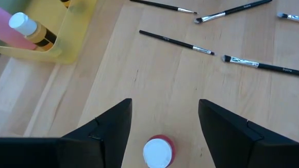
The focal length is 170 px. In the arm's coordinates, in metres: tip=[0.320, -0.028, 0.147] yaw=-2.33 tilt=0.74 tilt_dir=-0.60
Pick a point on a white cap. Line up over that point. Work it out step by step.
White cap: at (158, 151)
Spot straight below the gripper: (171, 127)
Offset right in the image ≈ -0.010 m
Offset up in the image ≈ -0.030 m
Image right, in the arm's axes = (cos(yaw), sin(yaw)) = (cos(-2.33), sin(-2.33)) = (-0.688, -0.725)
Image up, in the arm's axes = (-sin(yaw), cos(yaw)) = (0.725, -0.688)
Move = offset right · image right + offset up · image up = -0.010 · (-0.688, -0.725) + (-0.030) · (0.725, -0.688) = (-0.015, 0.028) m
Target = tip + move = (0.320, -0.028) + (-0.015, 0.028) = (0.305, 0.000) m
Distance to move = √((-0.015)² + 0.028²) = 0.032 m
Lined up to begin with (within 0.02 m)? 0.032 ≥ 0.02, so no
